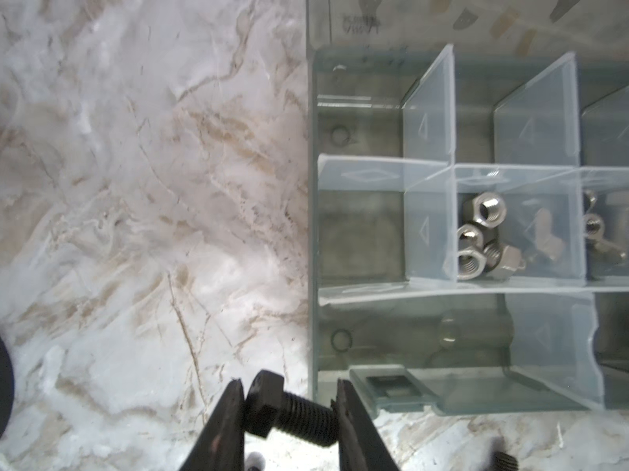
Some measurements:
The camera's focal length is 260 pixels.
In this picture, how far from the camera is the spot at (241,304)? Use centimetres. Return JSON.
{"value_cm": 18.3}
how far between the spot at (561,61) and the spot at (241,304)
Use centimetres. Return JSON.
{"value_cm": 24.1}
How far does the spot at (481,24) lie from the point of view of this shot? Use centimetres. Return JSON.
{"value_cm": 22.9}
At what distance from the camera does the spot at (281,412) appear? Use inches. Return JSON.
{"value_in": 3.2}
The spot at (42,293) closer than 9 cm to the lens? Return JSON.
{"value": false}
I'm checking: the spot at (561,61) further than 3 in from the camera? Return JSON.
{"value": true}
